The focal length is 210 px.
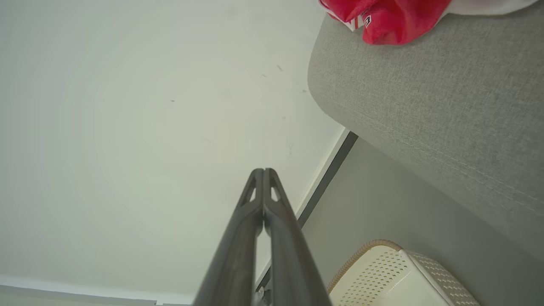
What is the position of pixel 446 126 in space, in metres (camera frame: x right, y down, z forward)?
(0.136, -0.034, 0.158)

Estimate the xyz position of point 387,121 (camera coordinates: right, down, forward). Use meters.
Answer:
(0.127, -0.053, 0.226)

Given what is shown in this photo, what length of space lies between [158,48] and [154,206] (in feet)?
1.611

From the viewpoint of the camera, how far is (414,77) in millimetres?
184

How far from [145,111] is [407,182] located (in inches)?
28.02

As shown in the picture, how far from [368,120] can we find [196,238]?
0.771m

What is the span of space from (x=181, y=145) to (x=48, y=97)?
334mm

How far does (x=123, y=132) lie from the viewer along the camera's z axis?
571 mm

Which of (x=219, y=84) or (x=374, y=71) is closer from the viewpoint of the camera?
(x=374, y=71)

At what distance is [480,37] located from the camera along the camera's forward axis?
13.0cm

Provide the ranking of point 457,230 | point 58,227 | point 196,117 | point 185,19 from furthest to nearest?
point 58,227 > point 196,117 > point 185,19 > point 457,230

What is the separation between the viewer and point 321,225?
803 millimetres

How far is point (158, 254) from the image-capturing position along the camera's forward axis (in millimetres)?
824

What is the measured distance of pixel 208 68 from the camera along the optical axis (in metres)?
0.528

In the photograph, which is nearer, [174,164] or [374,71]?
[374,71]

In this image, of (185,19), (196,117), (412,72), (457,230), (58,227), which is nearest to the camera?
(412,72)

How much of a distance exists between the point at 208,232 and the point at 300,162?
44.7 cm

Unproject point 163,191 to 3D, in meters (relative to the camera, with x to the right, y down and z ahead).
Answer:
(-0.360, 0.074, 0.687)

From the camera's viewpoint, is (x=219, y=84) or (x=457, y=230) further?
(x=219, y=84)

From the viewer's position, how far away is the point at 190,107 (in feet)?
1.866

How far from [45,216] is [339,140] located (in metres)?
1.007

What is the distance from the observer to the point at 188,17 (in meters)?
0.466

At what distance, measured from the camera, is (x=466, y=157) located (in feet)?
0.481
